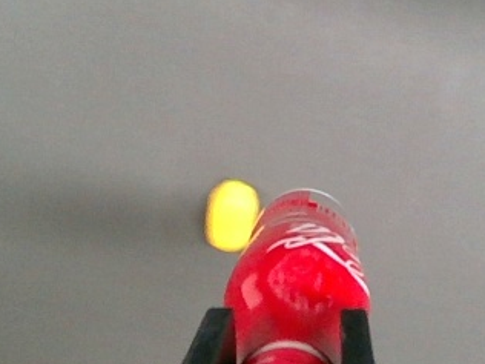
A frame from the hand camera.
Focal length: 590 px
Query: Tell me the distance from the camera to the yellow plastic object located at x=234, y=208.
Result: 63.8 cm
